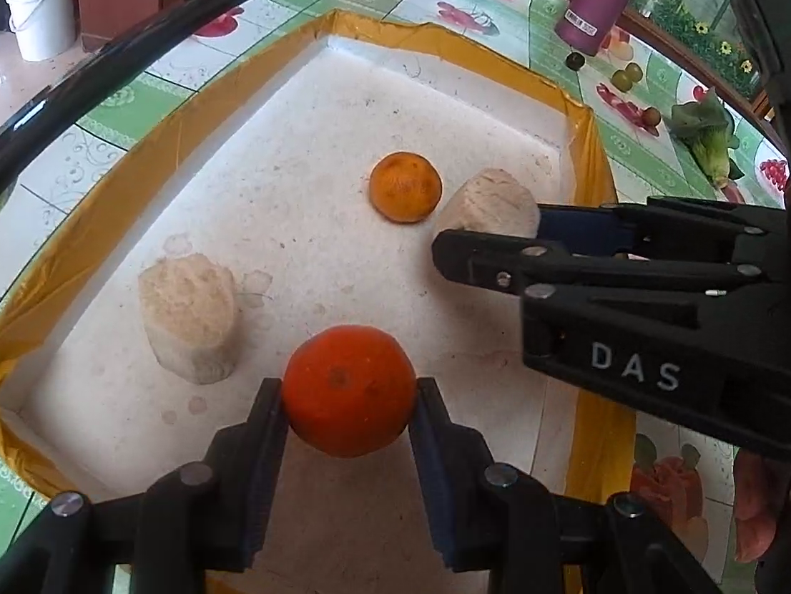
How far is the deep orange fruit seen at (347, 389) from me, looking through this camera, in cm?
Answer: Approx. 10.1 centimetres.
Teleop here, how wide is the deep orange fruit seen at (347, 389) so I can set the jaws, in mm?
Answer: Approx. 34 millimetres.
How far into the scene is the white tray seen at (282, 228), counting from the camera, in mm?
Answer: Approx. 184 millimetres.
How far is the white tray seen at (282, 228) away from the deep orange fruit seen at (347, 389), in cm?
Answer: Approx. 9.9 centimetres.
